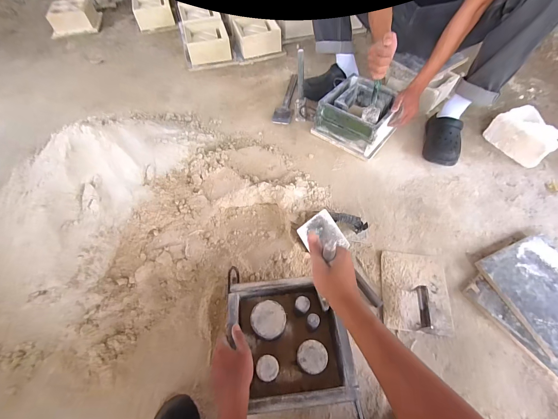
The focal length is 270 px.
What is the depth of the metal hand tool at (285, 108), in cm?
116.3
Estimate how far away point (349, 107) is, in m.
0.907
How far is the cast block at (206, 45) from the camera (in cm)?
137.2
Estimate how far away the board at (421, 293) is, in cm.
70.0
